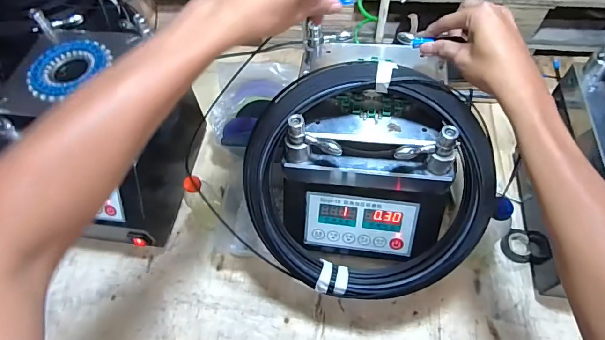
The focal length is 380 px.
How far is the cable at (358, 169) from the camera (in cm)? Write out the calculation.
Opposite edges: (243, 180), (496, 180)
True size ≈ 32.1 cm
Size in pixels = 496 − 243 = 253 px
Distance = focal length × true size / size in pixels = 380 × 32.1 / 253 = 48.2 cm
